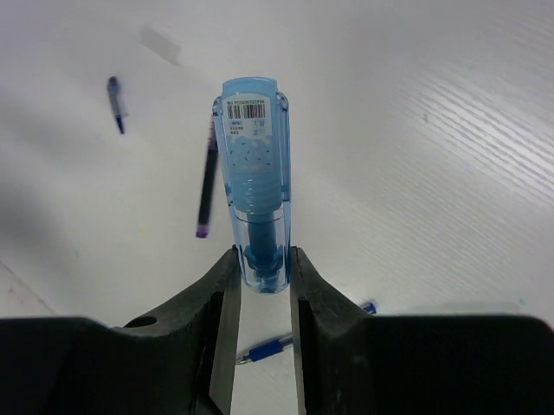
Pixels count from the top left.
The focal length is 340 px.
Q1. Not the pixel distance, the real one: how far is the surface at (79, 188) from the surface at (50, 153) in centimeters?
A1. The surface at (50, 153) lies at a distance from the surface at (79, 188) of about 4.9 cm.

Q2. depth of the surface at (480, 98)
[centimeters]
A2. The surface at (480, 98) appears at a camera distance of 22.2 cm.

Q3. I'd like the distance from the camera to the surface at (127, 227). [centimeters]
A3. The camera sees the surface at (127, 227) at a depth of 32.2 cm.

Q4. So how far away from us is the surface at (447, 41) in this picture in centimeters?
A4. The camera sees the surface at (447, 41) at a depth of 22.5 cm.

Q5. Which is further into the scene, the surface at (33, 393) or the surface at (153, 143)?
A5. Comparing the surface at (153, 143) and the surface at (33, 393), the more distant object is the surface at (153, 143).

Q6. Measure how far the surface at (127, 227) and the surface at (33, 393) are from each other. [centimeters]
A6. In the real scene, the surface at (127, 227) and the surface at (33, 393) are separated by 31.6 cm, point to point.

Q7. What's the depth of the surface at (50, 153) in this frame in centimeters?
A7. The surface at (50, 153) is at a depth of 34.1 cm.

